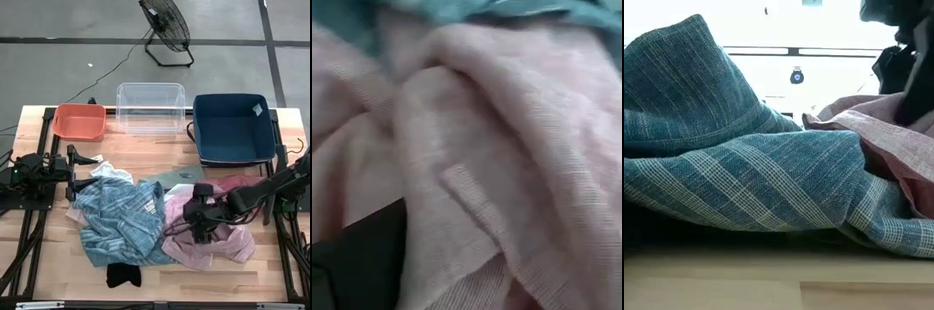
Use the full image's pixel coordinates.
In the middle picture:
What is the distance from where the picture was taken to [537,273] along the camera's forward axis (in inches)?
3.88

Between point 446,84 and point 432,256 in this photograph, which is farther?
point 446,84

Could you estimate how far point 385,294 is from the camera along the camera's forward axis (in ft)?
0.273

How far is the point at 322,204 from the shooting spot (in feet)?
0.467

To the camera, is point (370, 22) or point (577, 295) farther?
point (370, 22)

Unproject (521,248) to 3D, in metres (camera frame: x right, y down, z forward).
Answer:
(0.019, 0.032, 0.100)

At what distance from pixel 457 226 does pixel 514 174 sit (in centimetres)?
2.8

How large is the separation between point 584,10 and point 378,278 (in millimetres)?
143

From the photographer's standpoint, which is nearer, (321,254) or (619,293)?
(321,254)

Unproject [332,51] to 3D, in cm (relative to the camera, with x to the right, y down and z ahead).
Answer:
(-6.7, -5.2, 15.9)

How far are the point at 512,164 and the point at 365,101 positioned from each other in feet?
0.263

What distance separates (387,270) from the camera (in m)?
0.084

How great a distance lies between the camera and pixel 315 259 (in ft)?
0.212

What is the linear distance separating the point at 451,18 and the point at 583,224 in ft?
0.362

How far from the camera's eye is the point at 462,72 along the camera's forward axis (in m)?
0.126

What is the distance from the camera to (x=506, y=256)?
0.323 ft

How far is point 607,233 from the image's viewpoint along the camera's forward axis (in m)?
0.092
